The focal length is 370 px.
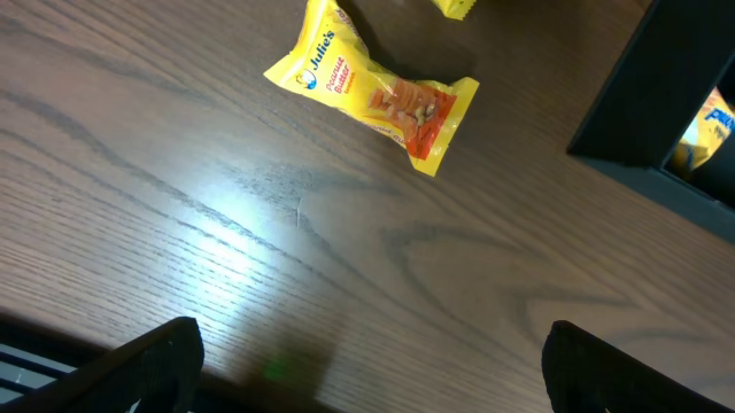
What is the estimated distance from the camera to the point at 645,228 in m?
0.290

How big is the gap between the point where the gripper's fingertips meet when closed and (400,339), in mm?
210

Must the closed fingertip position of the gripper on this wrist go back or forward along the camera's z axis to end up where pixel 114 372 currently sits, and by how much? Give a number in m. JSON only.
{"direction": "back", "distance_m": 0.030}

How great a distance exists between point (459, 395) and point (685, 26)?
30.0cm

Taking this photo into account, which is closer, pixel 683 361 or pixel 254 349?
pixel 254 349

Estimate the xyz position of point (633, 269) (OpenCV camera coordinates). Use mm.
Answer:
(211, 49, 296)

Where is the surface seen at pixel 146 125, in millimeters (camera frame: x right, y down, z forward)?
(-146, -54, 242)

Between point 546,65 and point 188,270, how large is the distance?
289mm

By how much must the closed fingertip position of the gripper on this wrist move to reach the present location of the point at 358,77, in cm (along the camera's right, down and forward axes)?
(-0.5, -10.7, 11.6)

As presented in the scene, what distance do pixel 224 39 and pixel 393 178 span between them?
14.2 cm

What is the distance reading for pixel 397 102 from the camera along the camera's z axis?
0.216m

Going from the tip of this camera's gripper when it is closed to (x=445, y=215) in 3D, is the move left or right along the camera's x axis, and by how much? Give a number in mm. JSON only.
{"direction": "right", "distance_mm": 56}

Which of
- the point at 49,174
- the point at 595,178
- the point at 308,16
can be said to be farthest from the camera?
the point at 595,178

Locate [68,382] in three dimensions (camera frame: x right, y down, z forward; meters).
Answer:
(-0.050, 0.029, 0.061)

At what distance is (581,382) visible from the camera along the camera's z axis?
0.079 metres

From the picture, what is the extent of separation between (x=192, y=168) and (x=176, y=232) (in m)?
0.047

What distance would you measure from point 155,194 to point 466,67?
0.748ft

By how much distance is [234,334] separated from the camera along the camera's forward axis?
0.915ft

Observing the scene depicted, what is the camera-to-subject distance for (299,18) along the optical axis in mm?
236

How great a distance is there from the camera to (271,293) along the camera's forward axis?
0.274 m

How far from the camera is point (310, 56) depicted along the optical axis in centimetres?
21.7

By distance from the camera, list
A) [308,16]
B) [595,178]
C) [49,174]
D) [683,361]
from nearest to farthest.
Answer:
[308,16] < [49,174] < [595,178] < [683,361]

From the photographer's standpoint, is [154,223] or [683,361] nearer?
[154,223]

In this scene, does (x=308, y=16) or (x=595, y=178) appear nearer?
(x=308, y=16)

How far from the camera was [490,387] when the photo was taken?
30.9cm

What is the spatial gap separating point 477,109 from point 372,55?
80mm

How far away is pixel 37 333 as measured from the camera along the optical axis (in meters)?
0.266
